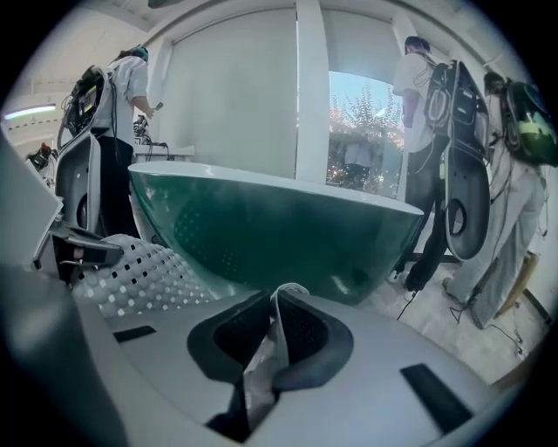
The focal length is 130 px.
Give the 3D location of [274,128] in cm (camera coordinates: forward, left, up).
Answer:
(85.6, 1.4, 71.0)

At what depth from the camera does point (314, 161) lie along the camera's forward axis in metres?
0.79

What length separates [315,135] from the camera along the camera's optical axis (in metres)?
0.72

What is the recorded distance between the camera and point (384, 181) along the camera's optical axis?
3.266ft

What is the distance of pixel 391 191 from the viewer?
1.01 meters

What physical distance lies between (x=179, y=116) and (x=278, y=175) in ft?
3.80

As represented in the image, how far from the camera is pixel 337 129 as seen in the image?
0.88 m

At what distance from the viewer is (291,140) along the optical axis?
876 millimetres

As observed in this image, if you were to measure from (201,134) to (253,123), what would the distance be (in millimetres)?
481

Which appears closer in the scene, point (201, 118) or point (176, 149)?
point (176, 149)

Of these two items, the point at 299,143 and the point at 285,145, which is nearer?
the point at 299,143

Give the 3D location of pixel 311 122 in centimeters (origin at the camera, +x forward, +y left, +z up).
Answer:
(70.0, -22.6, 64.3)

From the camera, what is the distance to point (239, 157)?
0.97 metres

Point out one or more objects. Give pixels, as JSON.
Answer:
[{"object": "window", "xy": [366, 131]}, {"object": "people", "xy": [420, 83]}]

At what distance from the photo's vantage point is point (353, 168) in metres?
1.01

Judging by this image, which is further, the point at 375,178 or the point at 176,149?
the point at 375,178

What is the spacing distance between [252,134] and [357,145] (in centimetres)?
87.5

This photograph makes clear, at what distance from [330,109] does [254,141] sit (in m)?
0.58
